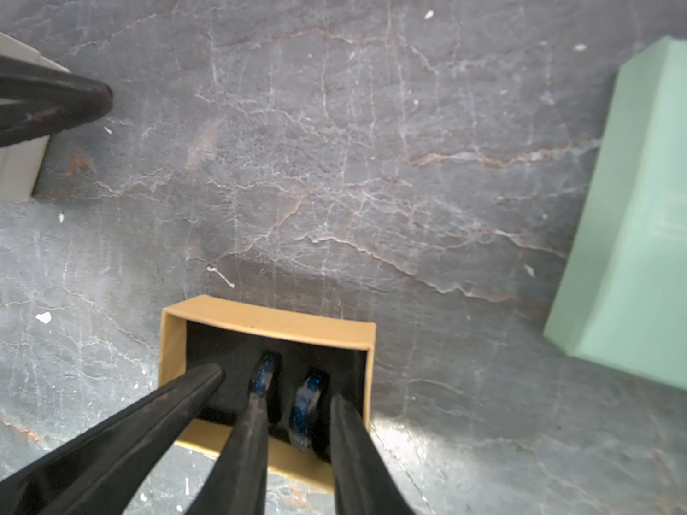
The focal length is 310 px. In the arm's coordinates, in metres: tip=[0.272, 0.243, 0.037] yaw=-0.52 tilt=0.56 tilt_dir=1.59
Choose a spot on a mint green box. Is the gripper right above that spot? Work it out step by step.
Mint green box: pixel (650, 312)
Spot straight below the gripper: (306, 404)
Gap right in the picture: about 0.090 m
Gap up in the picture: about 0.033 m
Picture right, in the arm's axes = (cos(yaw), sin(yaw)) = (cos(-0.52), sin(-0.52)) = (0.868, -0.497)
Picture up, in the arm's axes = (-sin(yaw), cos(yaw)) = (0.497, 0.868)
Move = gap right * picture right + gap up * picture up = 0.090 * (0.868, -0.497) + 0.033 * (0.497, 0.868) = (0.095, -0.016) m
Goal = tip + move = (0.272, 0.243) + (0.095, -0.016) = (0.367, 0.227) m
Length of the move = sqrt(0.095^2 + (-0.016)^2) = 0.096 m
Lined up (within 0.02 m)? 0.096 >= 0.02, so no
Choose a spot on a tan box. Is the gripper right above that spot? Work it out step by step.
Tan box: pixel (241, 318)
Spot straight below the gripper: (306, 404)
Gap right in the picture: about -0.028 m
Gap up in the picture: about 0.023 m
Picture right, in the arm's axes = (cos(yaw), sin(yaw)) = (cos(-0.52), sin(-0.52)) = (0.868, -0.497)
Picture up, in the arm's axes = (-sin(yaw), cos(yaw)) = (0.497, 0.868)
Move = gap right * picture right + gap up * picture up = -0.028 * (0.868, -0.497) + 0.023 * (0.497, 0.868) = (-0.013, 0.034) m
Goal = tip + move = (0.272, 0.243) + (-0.013, 0.034) = (0.259, 0.277) m
Length of the move = sqrt((-0.013)^2 + 0.034^2) = 0.036 m
Lined up (within 0.02 m)? 0.036 >= 0.02, so no
